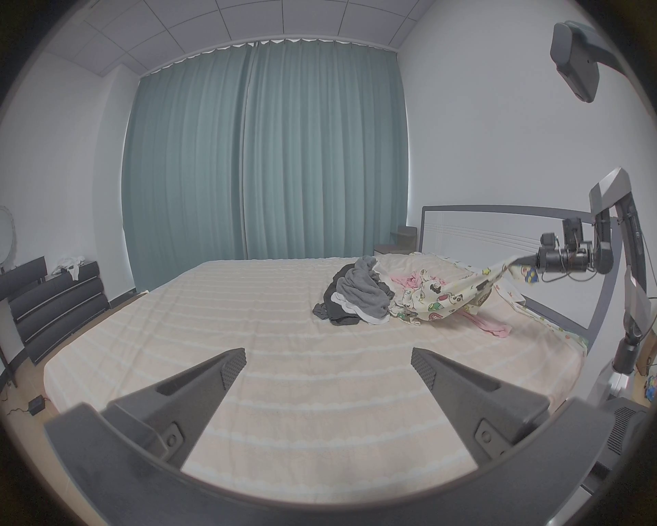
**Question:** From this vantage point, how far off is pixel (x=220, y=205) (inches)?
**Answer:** 58.9 in

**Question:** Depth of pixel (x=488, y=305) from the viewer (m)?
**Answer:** 0.530 m

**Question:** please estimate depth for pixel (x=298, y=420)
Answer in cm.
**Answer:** 25.6 cm

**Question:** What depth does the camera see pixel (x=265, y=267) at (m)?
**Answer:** 1.214 m

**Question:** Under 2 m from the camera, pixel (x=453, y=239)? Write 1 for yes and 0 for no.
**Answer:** 1

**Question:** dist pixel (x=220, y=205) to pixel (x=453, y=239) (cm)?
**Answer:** 200.5 cm

